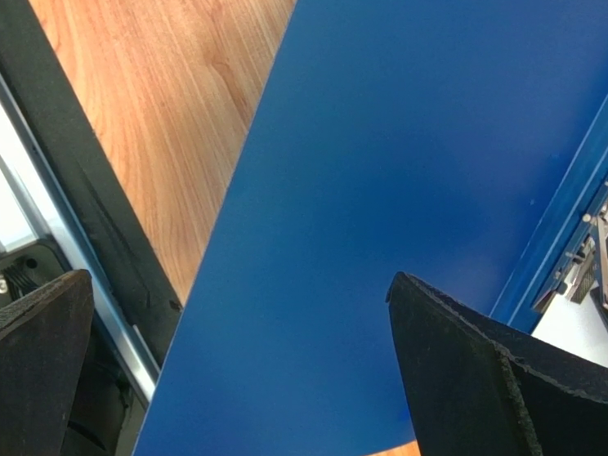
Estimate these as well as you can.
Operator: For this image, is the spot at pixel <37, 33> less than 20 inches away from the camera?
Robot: yes
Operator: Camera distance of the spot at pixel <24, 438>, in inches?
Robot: 3.9 inches
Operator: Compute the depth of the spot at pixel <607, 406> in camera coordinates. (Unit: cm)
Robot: 6.7 centimeters
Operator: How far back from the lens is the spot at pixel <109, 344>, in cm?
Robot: 32.0 centimeters
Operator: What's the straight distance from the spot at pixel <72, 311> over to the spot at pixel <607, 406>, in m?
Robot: 0.110 meters
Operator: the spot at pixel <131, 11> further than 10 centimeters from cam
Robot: yes
